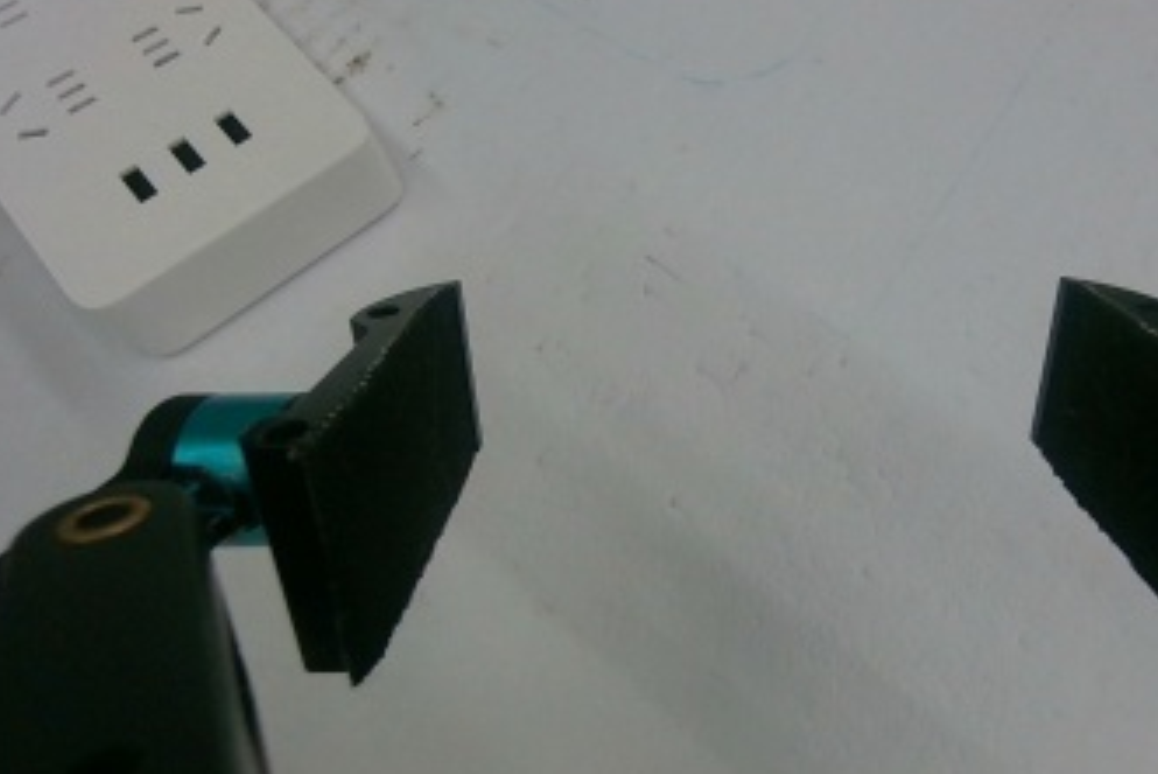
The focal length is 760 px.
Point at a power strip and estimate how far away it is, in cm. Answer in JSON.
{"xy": [166, 141], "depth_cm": 20.6}
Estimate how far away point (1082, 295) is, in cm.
9.9
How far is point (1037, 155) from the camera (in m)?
0.251
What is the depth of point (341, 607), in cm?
7.5
